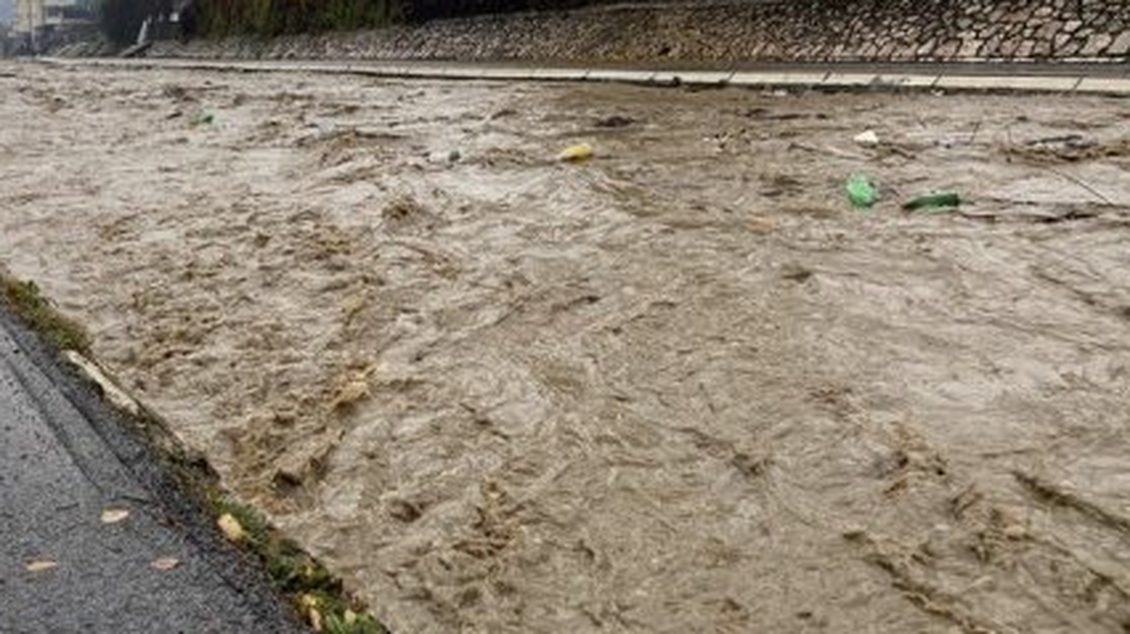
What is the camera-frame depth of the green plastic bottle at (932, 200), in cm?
814.1
